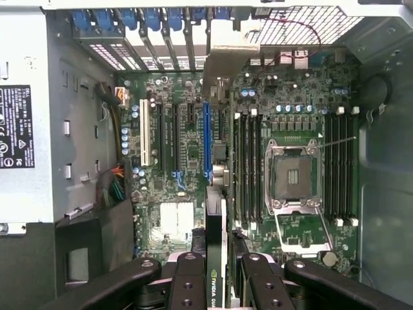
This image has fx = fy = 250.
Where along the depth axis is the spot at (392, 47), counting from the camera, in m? The depth is 0.247 m.
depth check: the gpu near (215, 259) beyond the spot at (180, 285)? yes
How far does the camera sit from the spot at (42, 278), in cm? Its depth is about 19.9 cm.
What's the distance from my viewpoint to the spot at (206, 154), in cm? Estimated at 33.8 cm.
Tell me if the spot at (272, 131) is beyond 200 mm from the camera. yes
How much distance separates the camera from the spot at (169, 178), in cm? The depth is 34.4 cm.
